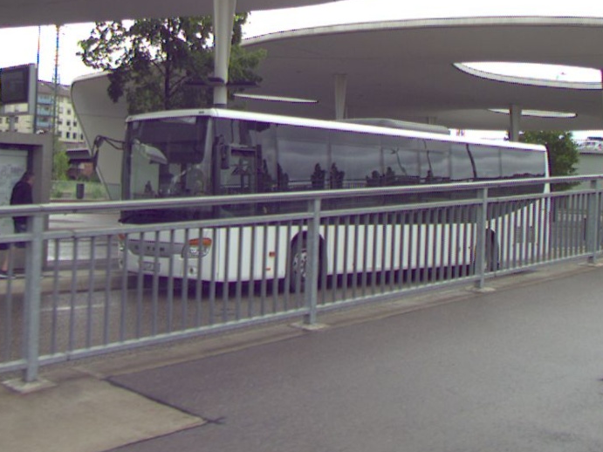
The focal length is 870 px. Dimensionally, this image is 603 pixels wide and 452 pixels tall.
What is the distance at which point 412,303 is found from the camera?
14303 millimetres

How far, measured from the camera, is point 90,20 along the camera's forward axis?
27.3 metres

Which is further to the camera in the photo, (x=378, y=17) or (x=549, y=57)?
(x=549, y=57)

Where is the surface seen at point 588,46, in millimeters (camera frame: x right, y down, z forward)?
(10242, -6313, 32833)

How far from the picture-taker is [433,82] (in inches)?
1761

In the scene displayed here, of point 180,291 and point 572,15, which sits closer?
point 180,291

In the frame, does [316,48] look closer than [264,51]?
No

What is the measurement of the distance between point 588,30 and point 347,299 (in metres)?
20.9

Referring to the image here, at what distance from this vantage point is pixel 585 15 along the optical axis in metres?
30.6

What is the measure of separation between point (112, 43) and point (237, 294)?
20.0 metres

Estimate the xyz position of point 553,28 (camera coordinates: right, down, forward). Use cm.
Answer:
(865, -664, 3126)

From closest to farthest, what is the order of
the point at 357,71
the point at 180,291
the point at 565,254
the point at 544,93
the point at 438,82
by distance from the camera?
the point at 565,254
the point at 180,291
the point at 357,71
the point at 438,82
the point at 544,93

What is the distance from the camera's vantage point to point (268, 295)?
48.6 ft

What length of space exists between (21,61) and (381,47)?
20.6 m

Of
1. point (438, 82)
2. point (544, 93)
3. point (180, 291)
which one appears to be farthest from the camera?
point (544, 93)

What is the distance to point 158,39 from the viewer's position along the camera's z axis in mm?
34298

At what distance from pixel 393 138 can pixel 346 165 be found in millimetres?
1767

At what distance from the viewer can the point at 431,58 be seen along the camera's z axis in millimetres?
35349

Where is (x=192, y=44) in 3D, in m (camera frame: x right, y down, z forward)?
(-3.94, -6.30, 30.73)

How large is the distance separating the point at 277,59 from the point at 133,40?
8.73 meters

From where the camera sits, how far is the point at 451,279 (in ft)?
26.8

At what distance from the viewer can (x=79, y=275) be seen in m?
15.2

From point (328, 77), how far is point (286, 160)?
2506 centimetres
